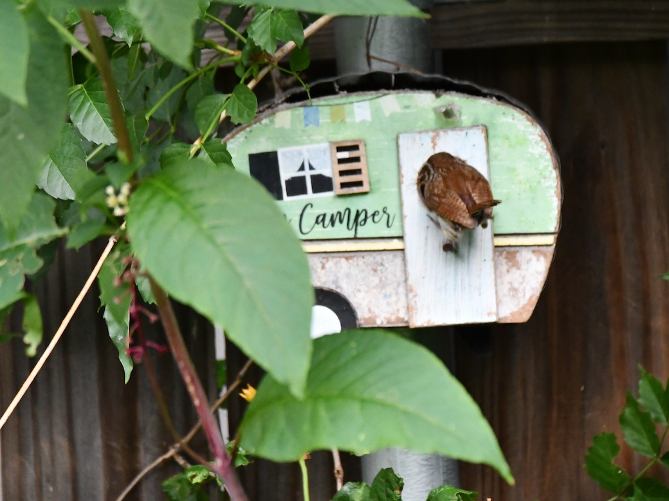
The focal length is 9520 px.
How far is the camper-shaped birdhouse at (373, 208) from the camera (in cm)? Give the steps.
Endpoints: (234, 166), (560, 166)
Real size: about 20.3 cm
Size in pixels = 560 - 234 = 326 px
Distance from the camera = focal length * real size / size in pixels = 9520 * 20.3 / 326 = 592.8 cm
